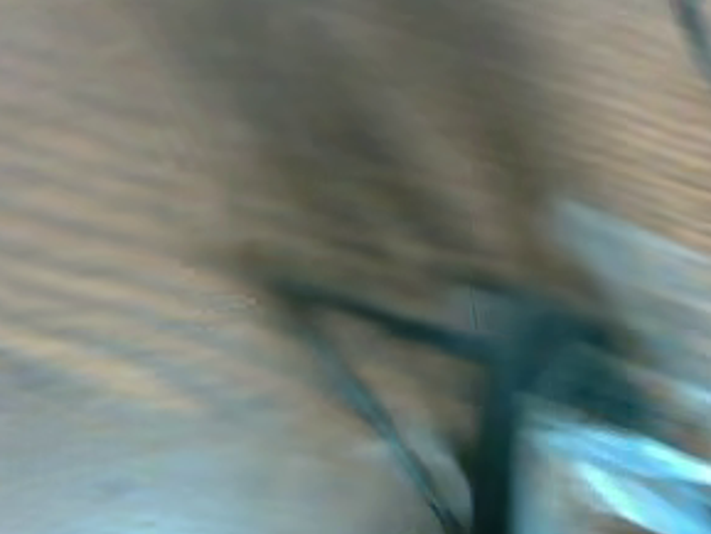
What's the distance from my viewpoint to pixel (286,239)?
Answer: 26.9 cm
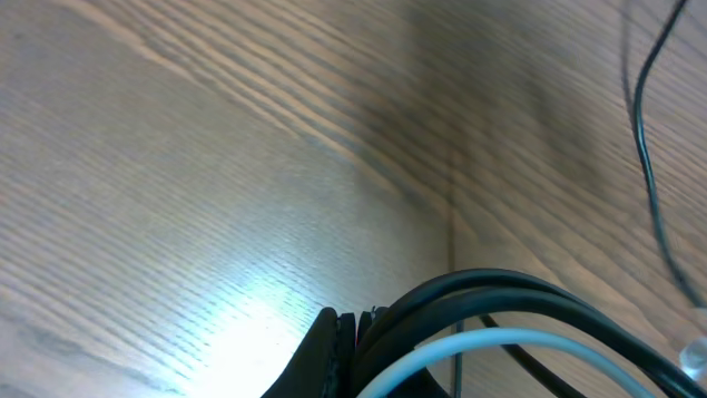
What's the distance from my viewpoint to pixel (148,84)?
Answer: 24.5 cm
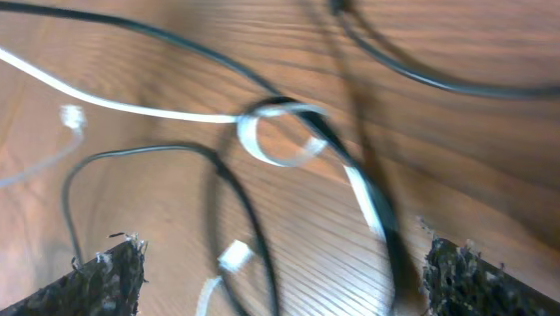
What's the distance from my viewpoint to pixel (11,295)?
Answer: 46.0 cm
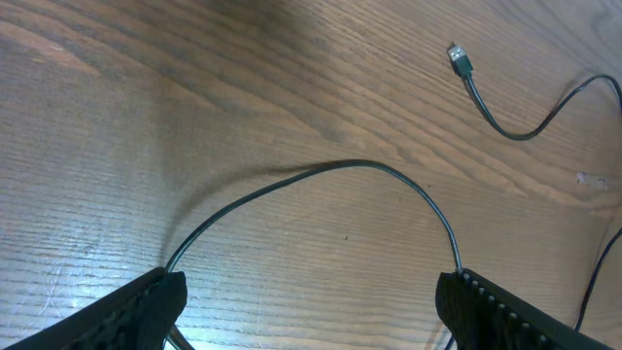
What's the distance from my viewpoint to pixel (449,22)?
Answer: 32.2 cm
